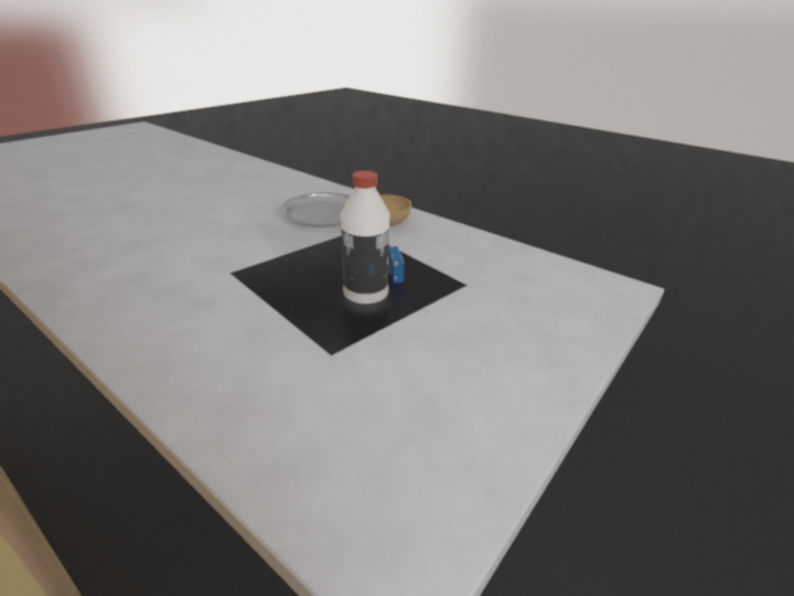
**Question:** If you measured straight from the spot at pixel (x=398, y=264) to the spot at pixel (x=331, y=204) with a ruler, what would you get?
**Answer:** roughly 33 centimetres

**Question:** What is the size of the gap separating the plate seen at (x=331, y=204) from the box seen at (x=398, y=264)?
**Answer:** roughly 17 centimetres

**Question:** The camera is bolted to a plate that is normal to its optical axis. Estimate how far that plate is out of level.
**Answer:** roughly 58°

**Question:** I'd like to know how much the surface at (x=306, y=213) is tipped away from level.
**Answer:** roughly 0°

